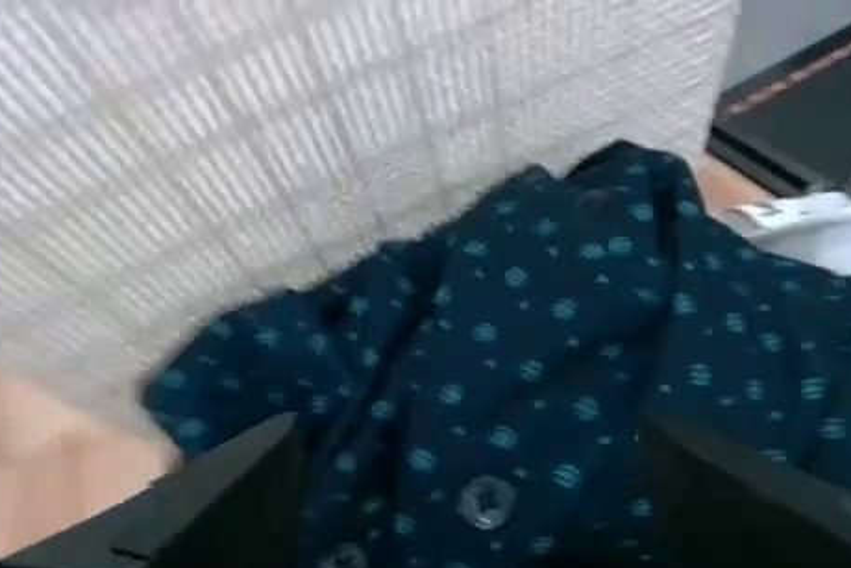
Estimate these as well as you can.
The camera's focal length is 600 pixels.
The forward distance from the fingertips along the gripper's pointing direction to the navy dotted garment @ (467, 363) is 21 millimeters.
